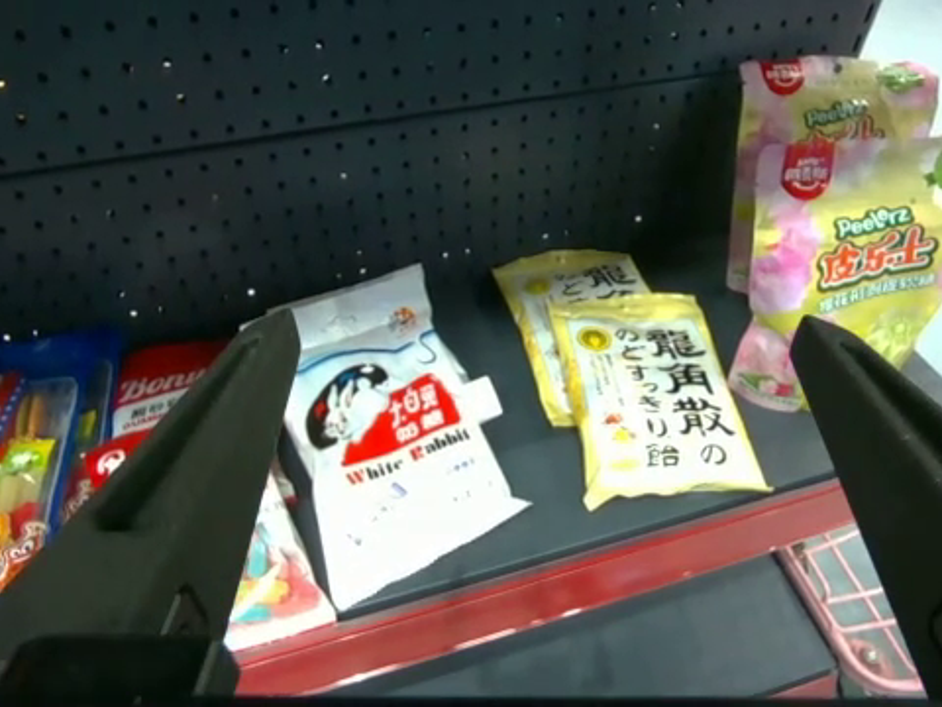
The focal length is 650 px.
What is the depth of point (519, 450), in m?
0.473
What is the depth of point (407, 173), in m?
0.511
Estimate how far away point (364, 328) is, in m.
0.489
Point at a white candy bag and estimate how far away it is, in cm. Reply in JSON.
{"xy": [409, 482], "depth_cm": 42.2}
